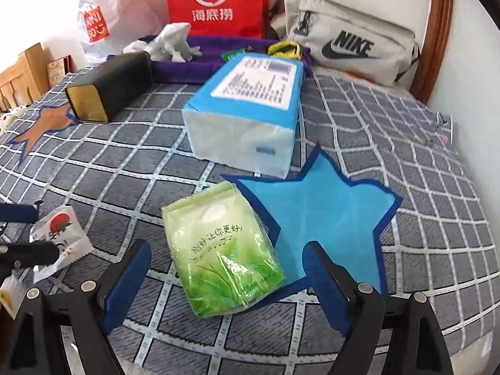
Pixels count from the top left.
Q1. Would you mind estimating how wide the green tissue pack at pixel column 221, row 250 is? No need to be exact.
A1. Around 5 cm

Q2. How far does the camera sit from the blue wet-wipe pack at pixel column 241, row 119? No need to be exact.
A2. Around 15 cm

